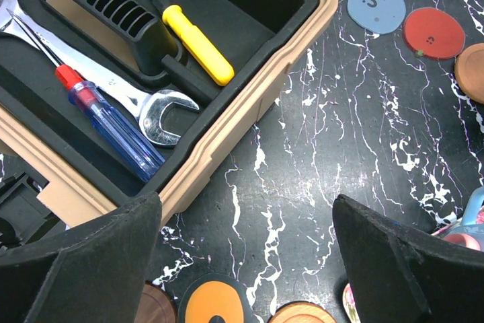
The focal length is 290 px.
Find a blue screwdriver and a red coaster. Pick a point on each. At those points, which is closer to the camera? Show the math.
Blue screwdriver: pixel (144, 158), depth ≈ 21.2 cm
Red coaster: pixel (433, 31), depth ≈ 40.8 cm
Comparison: 21.2 < 40.8
Closer to the camera: blue screwdriver
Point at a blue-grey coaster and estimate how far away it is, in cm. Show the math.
Position in the image: (378, 15)
Edge pixels: (351, 17), (404, 17)
Span in pixels = 404 − 351 = 53 px
Physical span ≈ 7.8 cm
Depth = focal length × physical span / span in pixels = 290 × 7.8 / 53 = 42.7 cm
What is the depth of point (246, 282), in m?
0.335
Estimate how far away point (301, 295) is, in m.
0.334
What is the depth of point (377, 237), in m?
0.099
